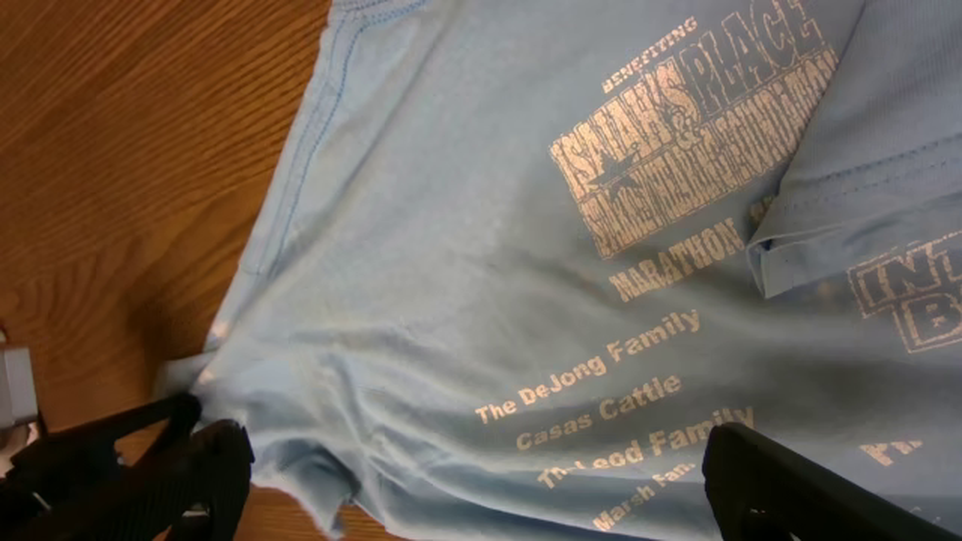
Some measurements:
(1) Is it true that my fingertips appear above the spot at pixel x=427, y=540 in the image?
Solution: yes
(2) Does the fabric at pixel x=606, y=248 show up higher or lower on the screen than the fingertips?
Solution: higher
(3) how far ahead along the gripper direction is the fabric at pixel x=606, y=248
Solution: 4 inches
